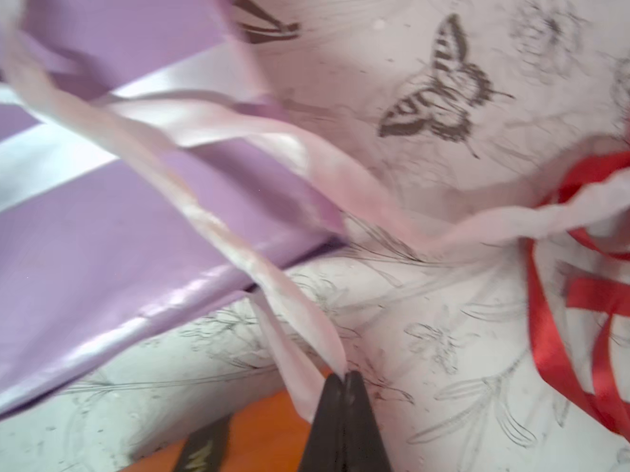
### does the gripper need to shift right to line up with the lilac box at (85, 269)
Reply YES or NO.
NO

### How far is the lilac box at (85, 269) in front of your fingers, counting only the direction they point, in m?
Something like 0.027 meters.

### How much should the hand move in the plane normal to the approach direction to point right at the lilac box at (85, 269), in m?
Shift 0.089 meters to the left and 0.021 meters up.

